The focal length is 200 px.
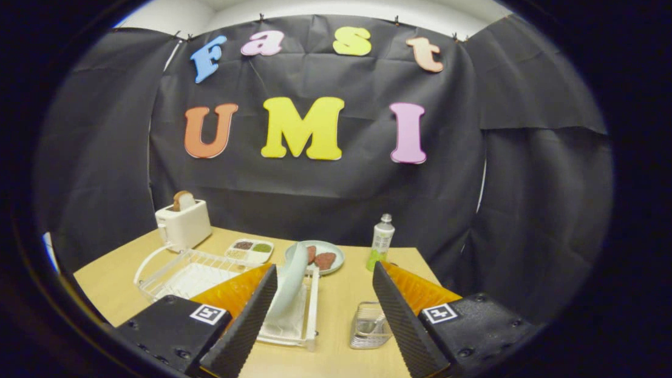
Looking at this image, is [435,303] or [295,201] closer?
[435,303]

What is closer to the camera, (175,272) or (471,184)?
(175,272)

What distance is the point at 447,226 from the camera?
0.875m

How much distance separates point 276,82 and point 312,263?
871 mm

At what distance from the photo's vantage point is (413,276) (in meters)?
0.111

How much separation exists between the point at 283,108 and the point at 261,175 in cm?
35.1

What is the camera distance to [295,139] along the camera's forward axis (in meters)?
0.802

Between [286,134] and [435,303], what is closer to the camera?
[435,303]

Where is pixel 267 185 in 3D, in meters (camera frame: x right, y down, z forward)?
(-0.302, -0.018, 0.827)

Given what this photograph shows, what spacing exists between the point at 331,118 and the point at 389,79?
374 millimetres

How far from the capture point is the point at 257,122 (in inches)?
30.44

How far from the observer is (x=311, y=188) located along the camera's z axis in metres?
0.839

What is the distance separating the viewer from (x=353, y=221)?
872 mm

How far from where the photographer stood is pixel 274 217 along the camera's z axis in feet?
2.798

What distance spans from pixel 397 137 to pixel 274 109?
0.562 m

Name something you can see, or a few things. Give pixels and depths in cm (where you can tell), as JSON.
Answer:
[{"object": "white wire dish rack", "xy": [175, 275]}, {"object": "small clear basket", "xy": [368, 325]}, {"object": "pale plate", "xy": [293, 286]}, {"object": "white toaster", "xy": [184, 224], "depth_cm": 50.4}, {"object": "small bottle", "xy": [381, 242], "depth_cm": 55.3}]

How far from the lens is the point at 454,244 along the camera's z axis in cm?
88.8

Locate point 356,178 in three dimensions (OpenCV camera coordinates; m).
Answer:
(0.086, -0.050, 0.835)
